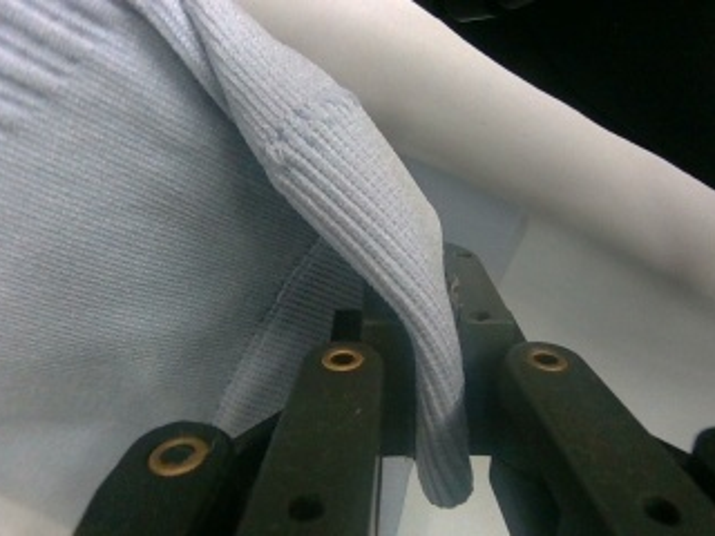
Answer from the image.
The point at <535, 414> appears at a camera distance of 6.1 cm.
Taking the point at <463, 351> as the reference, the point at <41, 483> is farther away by 4.2 cm.
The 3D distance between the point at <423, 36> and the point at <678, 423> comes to 20.4 cm.
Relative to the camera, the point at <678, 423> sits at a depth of 16.6 cm.
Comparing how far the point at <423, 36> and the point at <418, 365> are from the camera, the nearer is the point at <418, 365>.
